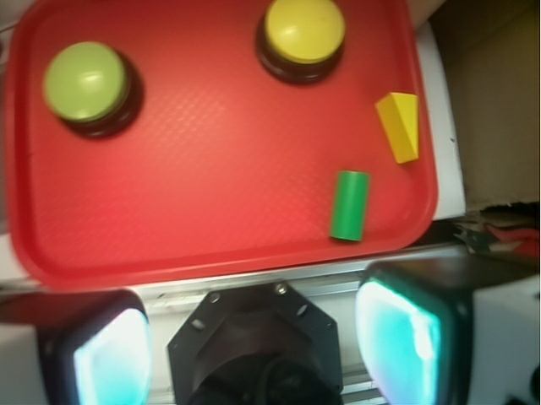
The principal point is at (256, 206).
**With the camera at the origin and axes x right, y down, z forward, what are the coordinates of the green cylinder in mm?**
(85, -1, 258)

